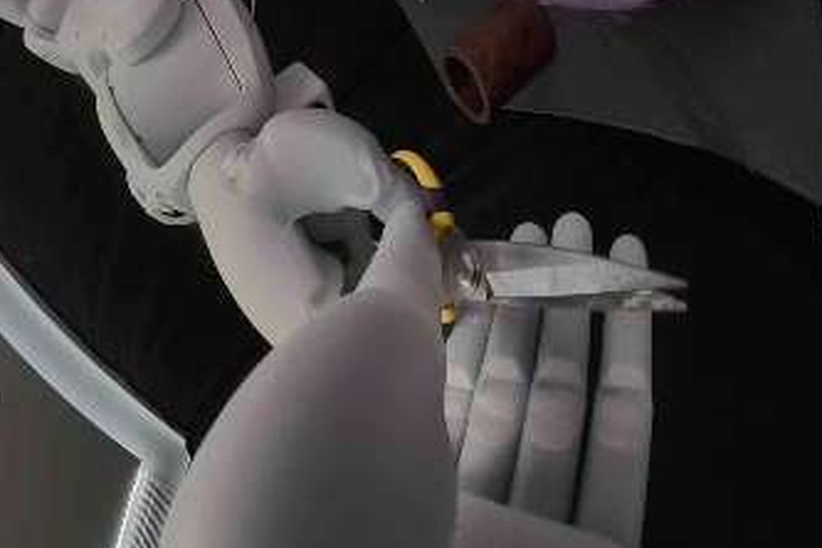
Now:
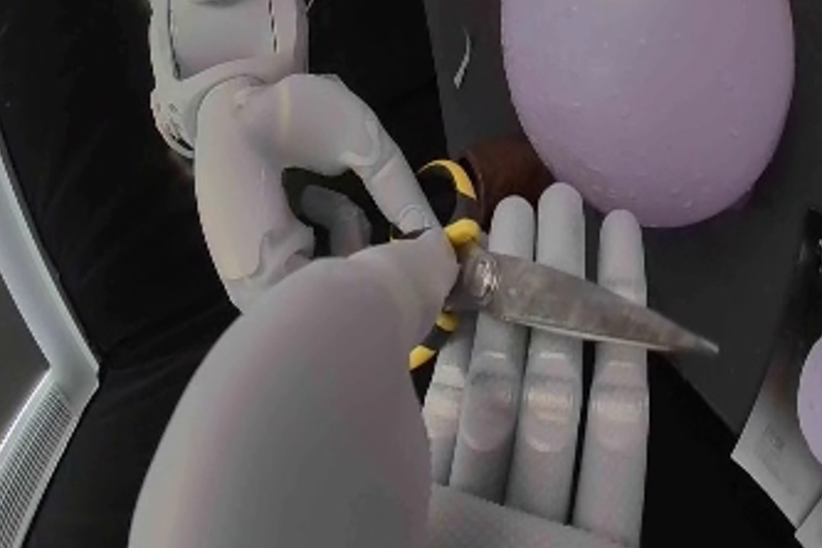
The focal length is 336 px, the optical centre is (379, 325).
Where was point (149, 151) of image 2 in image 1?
[165, 226]
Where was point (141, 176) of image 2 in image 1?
[167, 252]
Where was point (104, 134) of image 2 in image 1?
[120, 234]
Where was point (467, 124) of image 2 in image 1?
[445, 21]
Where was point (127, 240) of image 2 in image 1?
[173, 315]
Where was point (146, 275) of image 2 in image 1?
[202, 337]
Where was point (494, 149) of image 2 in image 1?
[476, 29]
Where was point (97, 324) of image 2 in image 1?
[172, 404]
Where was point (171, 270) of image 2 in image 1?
[222, 320]
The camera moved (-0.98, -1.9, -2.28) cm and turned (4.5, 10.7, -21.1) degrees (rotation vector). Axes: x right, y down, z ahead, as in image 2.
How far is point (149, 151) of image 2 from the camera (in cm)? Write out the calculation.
Match in image 1: (165, 226)
Lens distortion: too large to triangulate
Depth by eye ≈ 102.4 cm
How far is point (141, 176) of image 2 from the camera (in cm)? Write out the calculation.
Match in image 1: (167, 252)
Lens distortion: too large to triangulate
Depth by eye ≈ 105.1 cm
